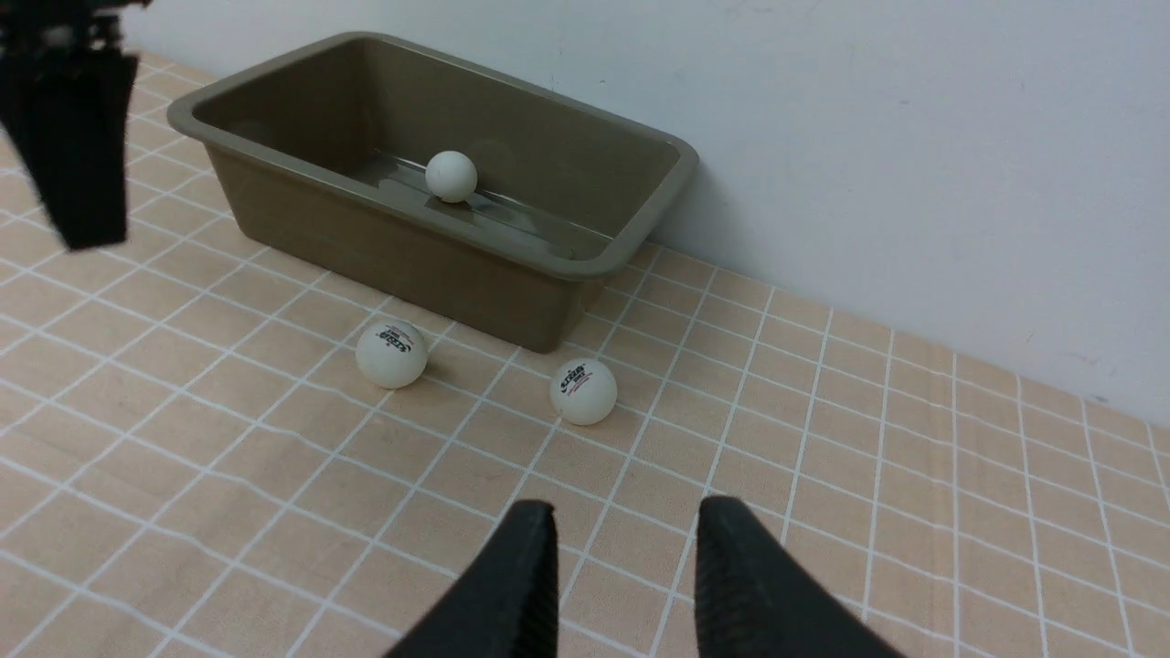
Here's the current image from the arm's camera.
- how wide would u say the small white matte ball at pixel (582, 387) is
- ~0.038 meters
- With the gripper opened to 0.06 meters, will the plain ball at pixel (452, 179) fit between the fingers? (Y/N)
- Y
- Please report the distance between the lens and the small white matte ball at pixel (582, 387).
- ~0.473 meters
